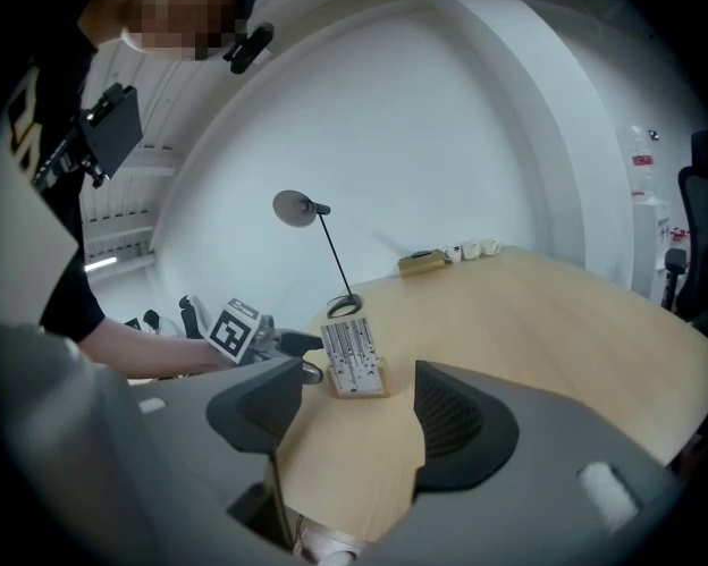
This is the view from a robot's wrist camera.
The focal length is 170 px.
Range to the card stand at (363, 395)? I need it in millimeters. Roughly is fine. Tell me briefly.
Approximately 261 millimeters.
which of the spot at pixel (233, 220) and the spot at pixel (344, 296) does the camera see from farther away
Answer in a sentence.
The spot at pixel (233, 220) is the more distant one.
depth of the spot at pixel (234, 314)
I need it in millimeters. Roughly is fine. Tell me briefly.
Maybe 212 millimeters.
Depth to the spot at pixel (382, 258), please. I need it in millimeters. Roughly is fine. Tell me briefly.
Looks like 984 millimeters.
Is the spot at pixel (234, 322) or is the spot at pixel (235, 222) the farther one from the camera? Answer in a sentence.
That would be the spot at pixel (235, 222).
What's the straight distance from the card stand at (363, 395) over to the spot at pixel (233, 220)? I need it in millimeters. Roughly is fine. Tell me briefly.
roughly 1668 millimeters
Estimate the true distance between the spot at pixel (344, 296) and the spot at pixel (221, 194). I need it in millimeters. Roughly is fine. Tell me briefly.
1525 millimeters or so.
